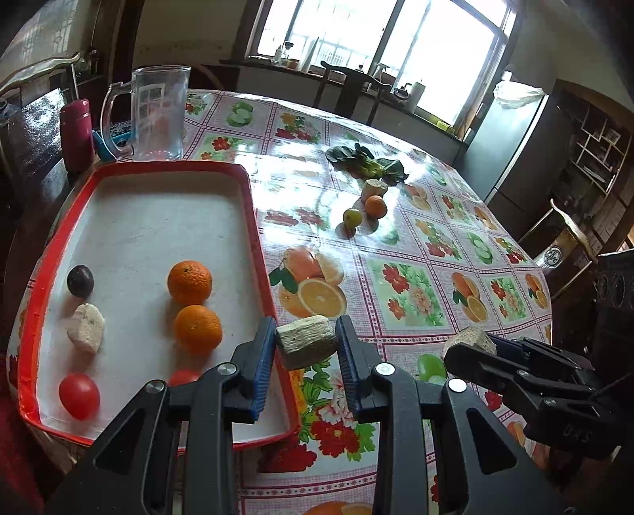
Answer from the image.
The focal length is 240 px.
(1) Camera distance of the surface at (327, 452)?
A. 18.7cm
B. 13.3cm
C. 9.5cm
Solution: B.
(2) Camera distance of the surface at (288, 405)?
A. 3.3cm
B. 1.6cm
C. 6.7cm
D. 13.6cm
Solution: D.
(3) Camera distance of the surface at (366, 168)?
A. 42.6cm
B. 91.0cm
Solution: A.
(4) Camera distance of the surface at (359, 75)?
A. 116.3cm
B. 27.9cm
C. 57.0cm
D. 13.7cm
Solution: A.
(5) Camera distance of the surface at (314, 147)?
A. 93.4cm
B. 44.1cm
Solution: B.
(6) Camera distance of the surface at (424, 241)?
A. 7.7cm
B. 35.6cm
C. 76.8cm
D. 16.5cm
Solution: B.
